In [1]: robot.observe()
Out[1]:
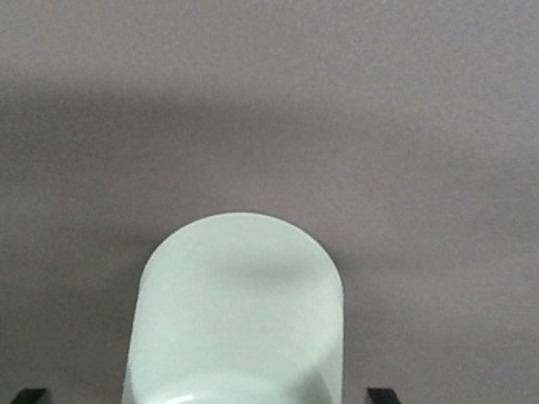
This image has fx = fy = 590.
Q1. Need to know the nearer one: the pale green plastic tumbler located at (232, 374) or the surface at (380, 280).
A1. the pale green plastic tumbler located at (232, 374)

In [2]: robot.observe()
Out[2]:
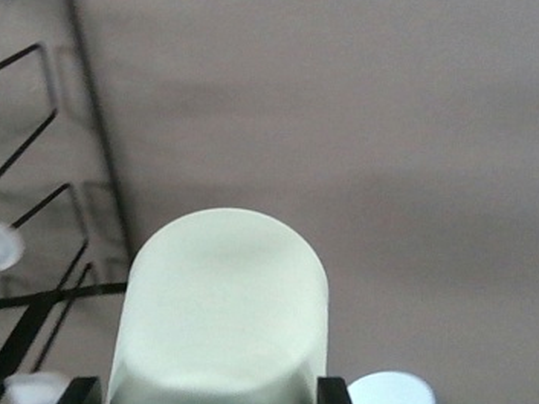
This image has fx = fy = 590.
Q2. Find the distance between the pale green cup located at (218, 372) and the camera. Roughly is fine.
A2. ~14 cm

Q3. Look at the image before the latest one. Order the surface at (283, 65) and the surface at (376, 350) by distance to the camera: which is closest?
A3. the surface at (283, 65)

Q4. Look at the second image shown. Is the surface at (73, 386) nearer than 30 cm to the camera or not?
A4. yes

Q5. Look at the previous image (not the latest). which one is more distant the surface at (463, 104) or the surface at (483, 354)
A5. the surface at (483, 354)

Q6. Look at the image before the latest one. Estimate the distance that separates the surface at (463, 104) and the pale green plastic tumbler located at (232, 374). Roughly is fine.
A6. ~12 cm

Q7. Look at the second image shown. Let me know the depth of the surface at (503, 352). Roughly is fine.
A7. ~45 cm

